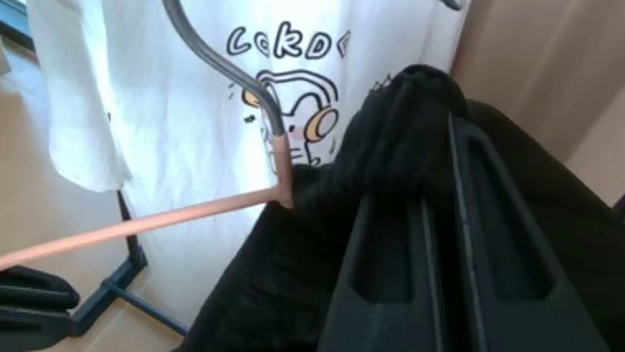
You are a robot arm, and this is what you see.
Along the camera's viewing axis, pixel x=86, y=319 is 1241 millimeters out.
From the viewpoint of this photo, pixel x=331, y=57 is 618 millimeters away.
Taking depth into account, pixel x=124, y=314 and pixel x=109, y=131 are 785 millimeters apart.
